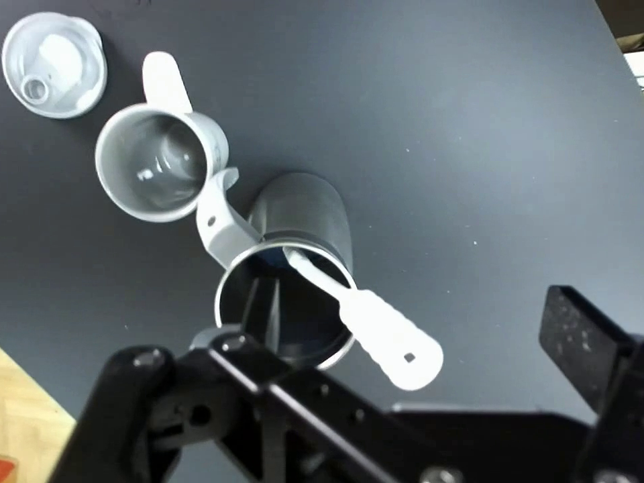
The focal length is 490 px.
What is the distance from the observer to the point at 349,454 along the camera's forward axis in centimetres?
7.6

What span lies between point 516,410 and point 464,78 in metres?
0.379

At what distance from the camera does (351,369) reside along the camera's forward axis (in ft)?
1.826

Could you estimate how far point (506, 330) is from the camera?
0.546 meters

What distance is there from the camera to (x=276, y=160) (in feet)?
1.599

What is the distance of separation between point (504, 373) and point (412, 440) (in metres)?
0.535

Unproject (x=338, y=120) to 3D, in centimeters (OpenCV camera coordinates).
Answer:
(1.6, -11.7, 47.8)

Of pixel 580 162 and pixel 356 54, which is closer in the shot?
pixel 356 54

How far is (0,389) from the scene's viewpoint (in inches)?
52.87

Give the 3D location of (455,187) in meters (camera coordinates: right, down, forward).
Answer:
(0.135, -0.055, 0.499)

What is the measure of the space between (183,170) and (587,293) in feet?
1.461

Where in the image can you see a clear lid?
[55,66]

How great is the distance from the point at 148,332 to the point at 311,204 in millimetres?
267

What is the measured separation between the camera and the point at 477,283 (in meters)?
0.529

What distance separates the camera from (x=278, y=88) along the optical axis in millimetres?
468

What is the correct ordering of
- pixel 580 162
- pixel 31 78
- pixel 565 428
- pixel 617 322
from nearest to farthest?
1. pixel 565 428
2. pixel 31 78
3. pixel 580 162
4. pixel 617 322

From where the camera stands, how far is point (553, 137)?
0.486m

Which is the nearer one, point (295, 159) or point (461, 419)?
point (461, 419)
